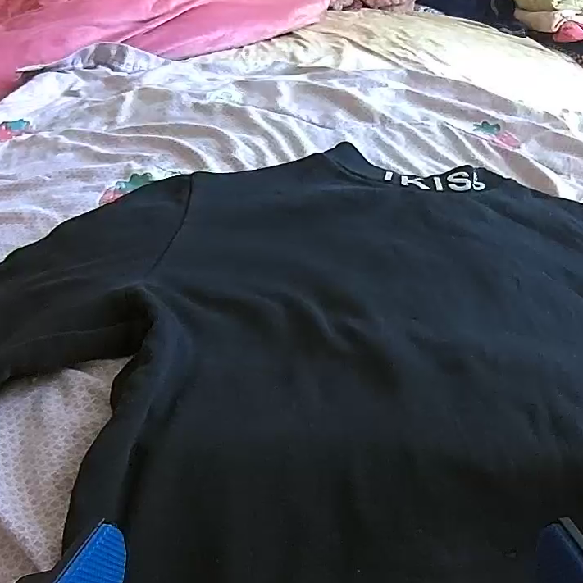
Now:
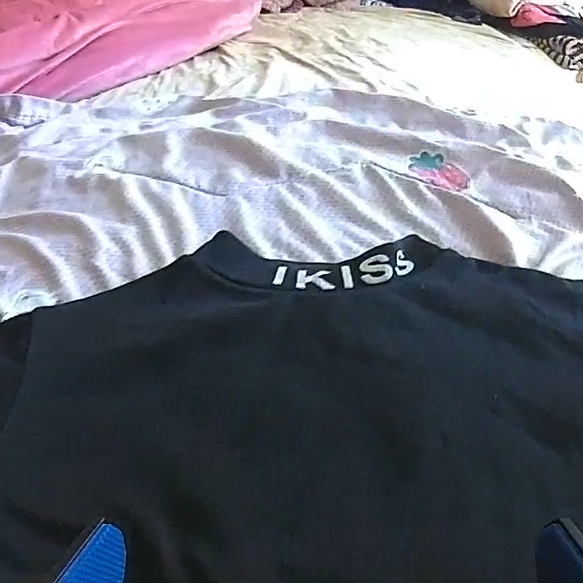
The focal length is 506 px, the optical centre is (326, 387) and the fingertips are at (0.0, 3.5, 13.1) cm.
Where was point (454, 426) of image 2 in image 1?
[524, 278]
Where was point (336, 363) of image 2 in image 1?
[436, 234]
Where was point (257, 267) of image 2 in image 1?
[370, 169]
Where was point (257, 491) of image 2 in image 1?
[386, 295]
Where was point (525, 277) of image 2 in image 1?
[568, 206]
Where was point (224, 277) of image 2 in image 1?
[348, 170]
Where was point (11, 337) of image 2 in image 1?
[173, 189]
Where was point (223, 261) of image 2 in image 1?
[346, 160]
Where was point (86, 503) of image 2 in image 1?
[249, 292]
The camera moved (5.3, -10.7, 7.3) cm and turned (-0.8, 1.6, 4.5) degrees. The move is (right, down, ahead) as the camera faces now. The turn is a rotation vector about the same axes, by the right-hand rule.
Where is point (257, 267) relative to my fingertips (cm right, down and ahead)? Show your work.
Match in image 1: (370, 169)
Lens distortion: too large to triangulate
Depth by eye ≈ 30.3 cm
Right of the camera ≈ -4.3 cm
Down from the camera ≈ -7.3 cm
Offset = (right, down, depth) − fingertips = (-4.3, -7.3, 30.3) − (0.0, 3.5, 13.1) = (-4.3, -10.8, 17.2) cm
Between the fingers? no
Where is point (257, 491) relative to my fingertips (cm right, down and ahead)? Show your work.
Match in image 1: (386, 295)
Lens distortion: small
Without the rotation = (386, 295) rotated by (0.8, -1.6, -4.5) degrees = (364, 284)
Disparity in y = 284 − 491 = -207 px
Pixels from centre = 284 − 387 = -103 px
Depth = (focal length × move down − pixels from centre × move ahead) ÷ disparity = (506 × (-10.7) − (-103) × 7.3) ÷ (-207) = (-5414.2 − (-751.9)) ÷ (-207) = -4662.3 ÷ (-207) = 22.5 cm
Right of the camera = (x − centre x) × depth ÷ focal length = (257 − 326) × 22.5 ÷ 506 = -3.1 cm
Down from the camera = (y − centre y) × depth ÷ focal length = (491 − 387) × 22.5 ÷ 506 = 4.6 cm
Offset = (right, down, depth) − fingertips = (-3.1, 4.6, 22.5) − (0.0, 3.5, 13.1) = (-3.1, 1.1, 9.4) cm
Between the fingers? no
